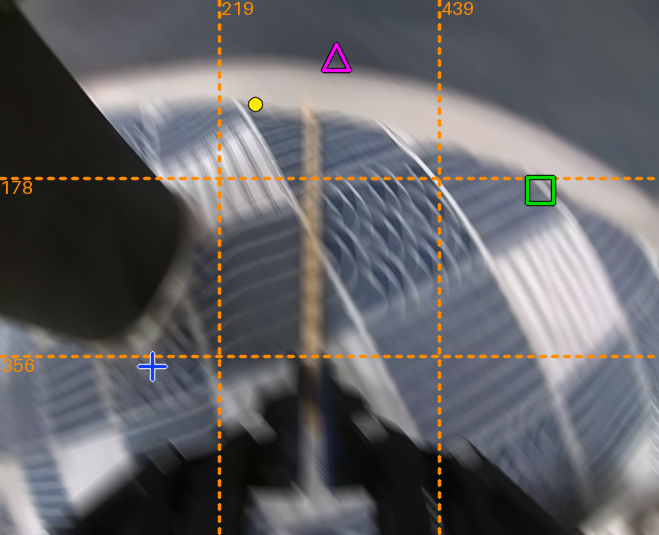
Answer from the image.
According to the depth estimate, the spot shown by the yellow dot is 0.191m from the camera.
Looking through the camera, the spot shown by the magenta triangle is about 0.188m away.
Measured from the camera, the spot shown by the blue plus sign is 0.129m away.
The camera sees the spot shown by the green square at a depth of 0.145m.
